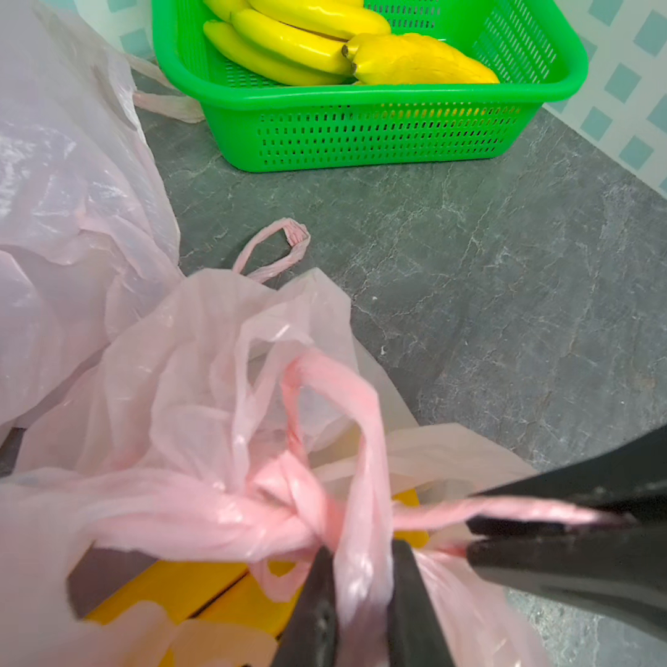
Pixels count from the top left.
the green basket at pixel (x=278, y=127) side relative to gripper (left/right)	left
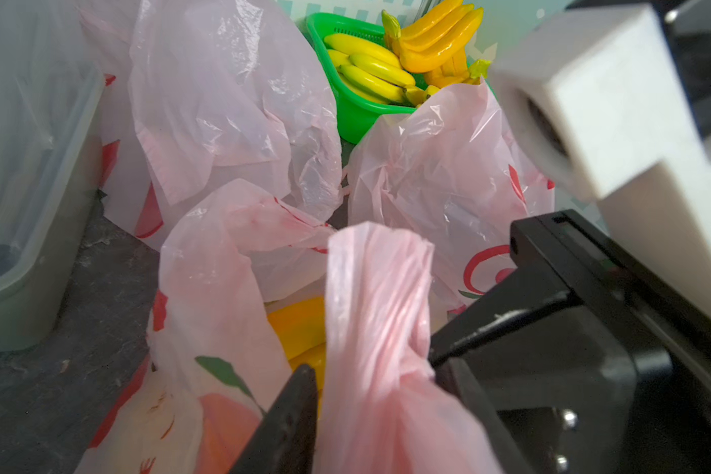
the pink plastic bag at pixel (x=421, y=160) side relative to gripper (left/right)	right
